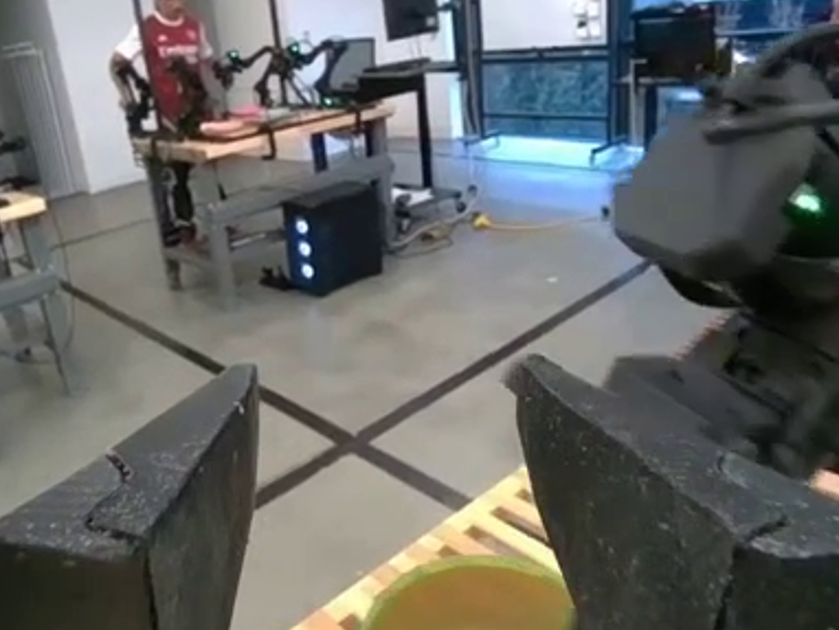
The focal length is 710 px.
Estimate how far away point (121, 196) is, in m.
6.03
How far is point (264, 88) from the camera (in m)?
3.65
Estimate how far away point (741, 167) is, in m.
0.23
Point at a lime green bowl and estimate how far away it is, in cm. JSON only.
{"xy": [475, 606], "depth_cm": 39.9}
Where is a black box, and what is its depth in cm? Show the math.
Pixel: (332, 222)
Edges: (326, 189), (342, 286)
Size in pixels = √((342 − 326)² + (286 − 189)²) = 98 px
Actual size ≈ 52.2 cm
Distance = focal length × actual size ÷ size in pixels = 710 × 52.2 ÷ 98 = 378.2 cm
